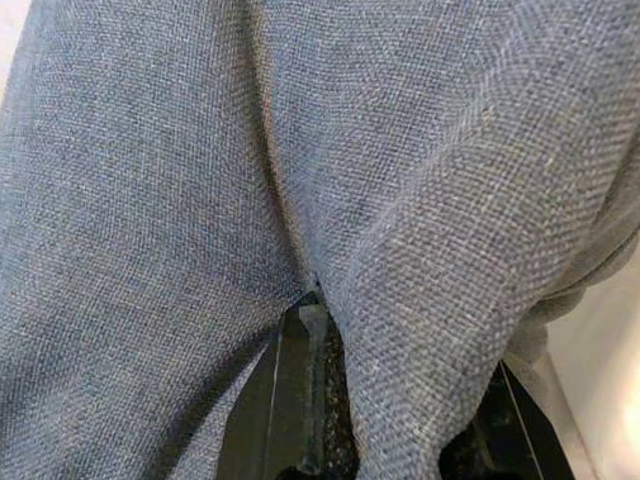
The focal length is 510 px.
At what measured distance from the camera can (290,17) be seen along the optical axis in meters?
0.091

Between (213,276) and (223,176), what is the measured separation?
0.76 inches

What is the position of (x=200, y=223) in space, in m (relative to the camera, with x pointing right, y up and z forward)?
(-0.023, 0.003, 0.098)

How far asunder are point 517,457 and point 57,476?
0.080m

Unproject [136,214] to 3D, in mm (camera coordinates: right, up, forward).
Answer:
(-34, 5, 96)

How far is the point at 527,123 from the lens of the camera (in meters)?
0.062

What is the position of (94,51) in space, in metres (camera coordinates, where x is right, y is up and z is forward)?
(-0.042, 0.035, 0.096)

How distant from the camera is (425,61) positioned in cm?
7.7

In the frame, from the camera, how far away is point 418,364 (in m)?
0.061

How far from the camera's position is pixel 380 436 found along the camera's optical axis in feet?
0.201

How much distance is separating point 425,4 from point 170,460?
0.090 meters

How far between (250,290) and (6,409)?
0.163 feet

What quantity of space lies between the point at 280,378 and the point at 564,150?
4.7 centimetres

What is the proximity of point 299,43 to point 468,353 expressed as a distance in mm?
61

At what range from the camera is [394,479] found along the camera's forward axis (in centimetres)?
6.0

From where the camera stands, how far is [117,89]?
0.096 meters

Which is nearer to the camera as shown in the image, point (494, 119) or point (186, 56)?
point (494, 119)

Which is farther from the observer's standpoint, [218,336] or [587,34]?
[218,336]

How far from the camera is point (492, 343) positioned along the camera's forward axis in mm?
61

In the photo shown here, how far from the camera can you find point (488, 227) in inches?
2.39
